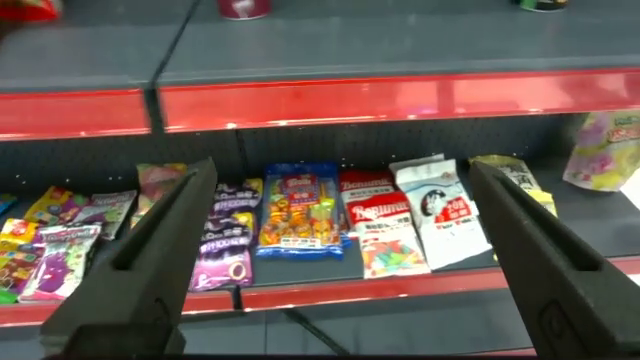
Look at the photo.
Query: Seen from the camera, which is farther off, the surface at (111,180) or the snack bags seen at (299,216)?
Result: The surface at (111,180).
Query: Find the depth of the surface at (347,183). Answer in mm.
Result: 757 mm.
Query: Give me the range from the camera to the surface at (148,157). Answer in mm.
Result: 732 mm.
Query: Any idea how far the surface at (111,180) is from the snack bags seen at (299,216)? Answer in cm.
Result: 46.7 cm.
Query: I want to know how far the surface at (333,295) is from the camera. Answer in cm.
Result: 61.6 cm.
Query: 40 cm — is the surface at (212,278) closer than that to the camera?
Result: No.
